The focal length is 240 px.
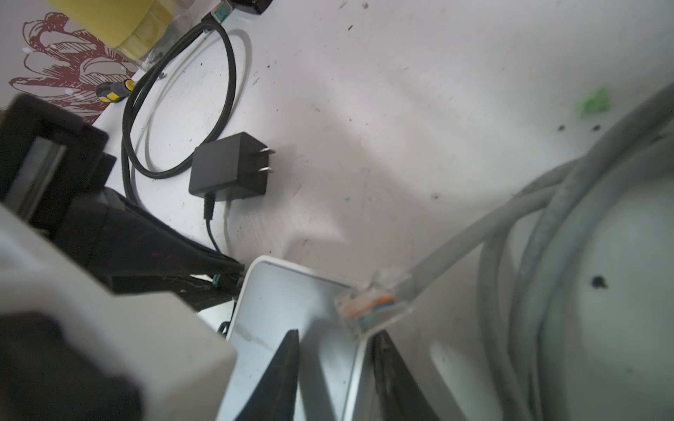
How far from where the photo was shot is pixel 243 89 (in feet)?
0.73

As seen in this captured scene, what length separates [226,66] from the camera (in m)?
0.25

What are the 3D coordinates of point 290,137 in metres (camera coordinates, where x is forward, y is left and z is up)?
(0.172, 0.033, 0.047)

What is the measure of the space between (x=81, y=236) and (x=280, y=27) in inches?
8.95

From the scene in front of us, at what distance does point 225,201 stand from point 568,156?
19.9 centimetres

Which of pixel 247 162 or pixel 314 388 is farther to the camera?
pixel 247 162

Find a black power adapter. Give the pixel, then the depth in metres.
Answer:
(227, 169), 0.152 metres

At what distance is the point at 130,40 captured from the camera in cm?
30.4

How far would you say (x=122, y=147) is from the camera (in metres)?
0.28

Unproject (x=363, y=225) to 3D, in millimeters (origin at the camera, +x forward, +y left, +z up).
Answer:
(125, -14, -9)

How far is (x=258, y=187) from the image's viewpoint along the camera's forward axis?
0.527 feet

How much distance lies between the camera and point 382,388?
2.89 inches

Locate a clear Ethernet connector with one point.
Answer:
(368, 302)

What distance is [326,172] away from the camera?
147 millimetres

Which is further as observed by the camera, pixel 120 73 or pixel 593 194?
pixel 120 73

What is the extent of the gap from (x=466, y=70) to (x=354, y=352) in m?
0.14

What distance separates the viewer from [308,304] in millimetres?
100

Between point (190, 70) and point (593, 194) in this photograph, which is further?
point (190, 70)

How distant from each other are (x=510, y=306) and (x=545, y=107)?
0.271 feet
